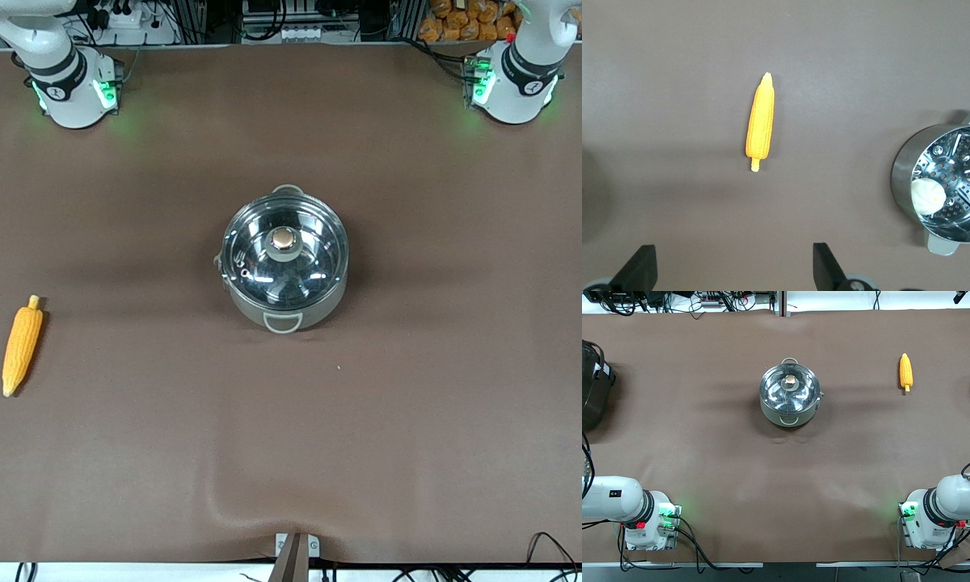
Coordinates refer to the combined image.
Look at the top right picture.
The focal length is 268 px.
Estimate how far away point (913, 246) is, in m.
0.61
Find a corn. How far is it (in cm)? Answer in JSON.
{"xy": [762, 120], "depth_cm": 54.5}
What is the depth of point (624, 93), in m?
0.59
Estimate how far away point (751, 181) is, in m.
0.61
